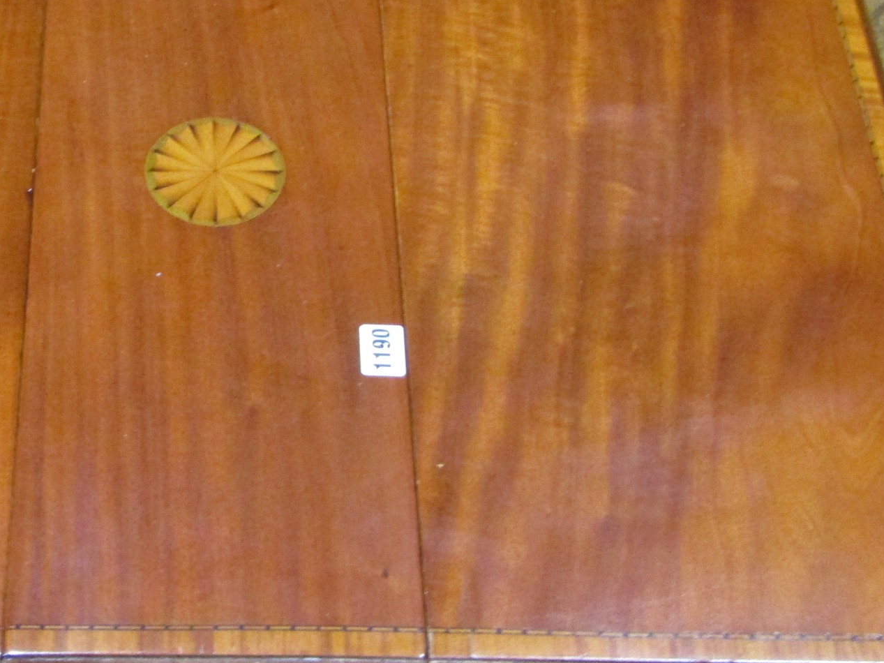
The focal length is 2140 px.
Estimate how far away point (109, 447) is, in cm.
101.5
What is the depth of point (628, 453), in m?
1.02
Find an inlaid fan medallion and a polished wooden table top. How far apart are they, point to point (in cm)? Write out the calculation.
Inlaid fan medallion: pixel (215, 171), depth ~ 111.3 cm
Polished wooden table top: pixel (157, 345), depth ~ 104.8 cm
Offset in the image plane ~ 9.2 cm
Depth offset = 111.3 - 104.8 = 6.5 cm
Total distance = sqrt(offset in the image plane**2 + depth offset**2) = sqrt(9.2**2 + 6.5**2) = 11.3 cm
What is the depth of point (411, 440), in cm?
102.1
